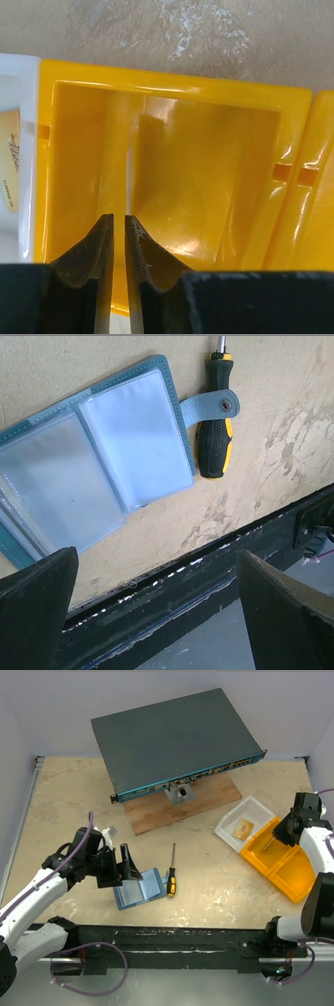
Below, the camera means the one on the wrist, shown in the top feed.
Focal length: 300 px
Prompt: Tell me the sideways distance I'd have to cover to line up with the yellow bin at (170, 77).
Response: Right by 2.3 cm

Prompt: Suppose you drive the end effector forward by 2.7 cm. Would you still come up short of the yellow bin at (170, 77)? Return a boolean.
Response: True

